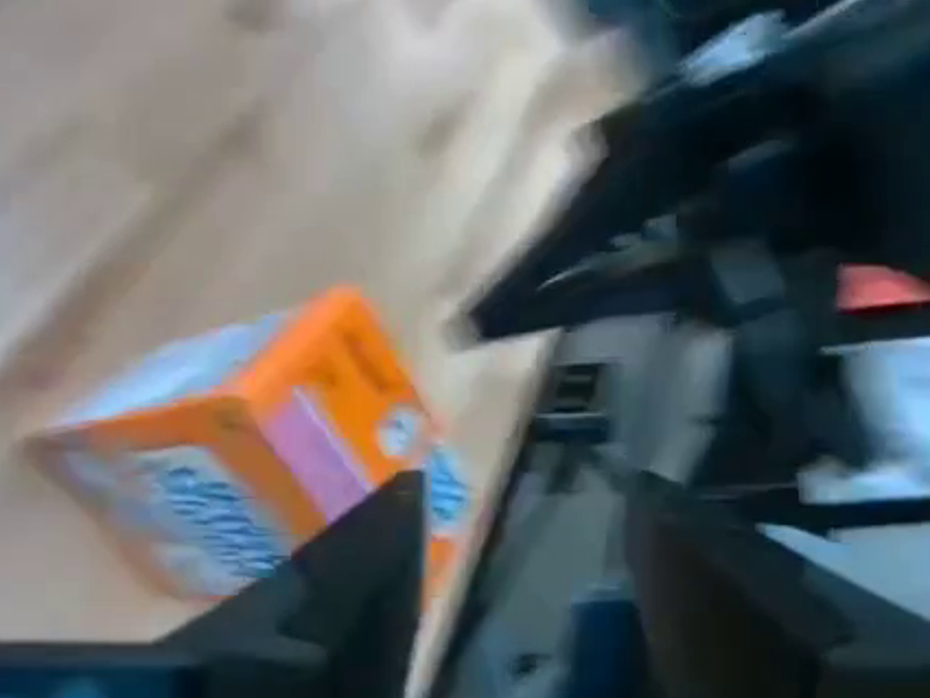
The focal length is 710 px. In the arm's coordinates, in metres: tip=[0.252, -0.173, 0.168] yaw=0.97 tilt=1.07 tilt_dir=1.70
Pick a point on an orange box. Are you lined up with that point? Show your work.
Orange box: pixel (226, 449)
Spot straight below the gripper: (30, 544)
Gap right in the picture ~ -0.004 m
Gap up in the picture ~ 0.017 m
Picture right, in the arm's axes = (cos(yaw), sin(yaw)) = (cos(0.97), sin(0.97)) = (0.565, 0.825)
Picture up, in the arm's axes = (-sin(yaw), cos(yaw)) = (-0.825, 0.565)
Move = gap right * picture right + gap up * picture up = -0.004 * (0.565, 0.825) + 0.017 * (-0.825, 0.565) = (-0.016, 0.006) m
Goal = tip + move = (0.252, -0.173) + (-0.016, 0.006) = (0.236, -0.167) m
Distance to move = sqrt((-0.016)**2 + 0.006**2) = 0.017 m
Lined up (within 0.02 m)? 0.017 < 0.02, so yes
